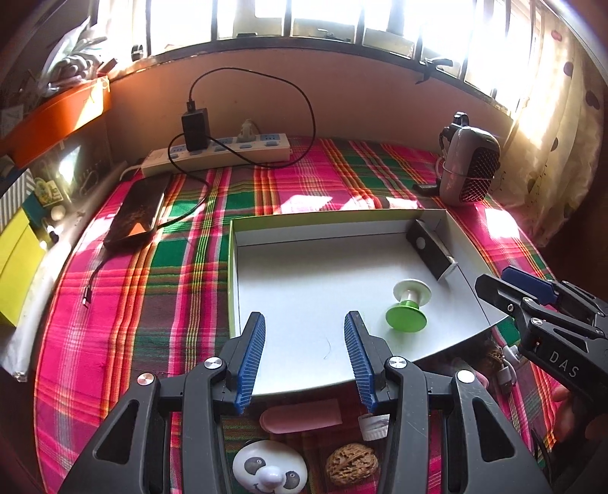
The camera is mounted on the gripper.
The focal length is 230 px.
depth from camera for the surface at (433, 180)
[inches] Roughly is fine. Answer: 15
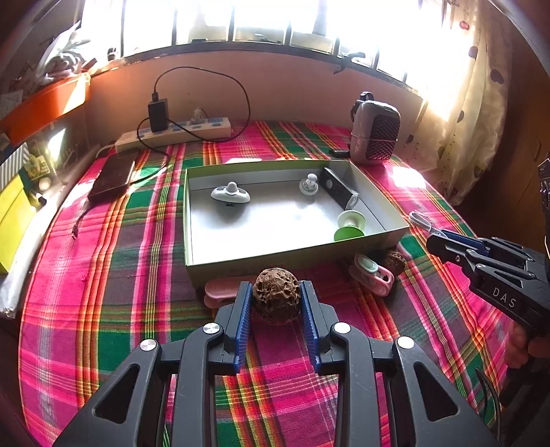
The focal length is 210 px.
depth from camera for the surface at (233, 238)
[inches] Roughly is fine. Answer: 8
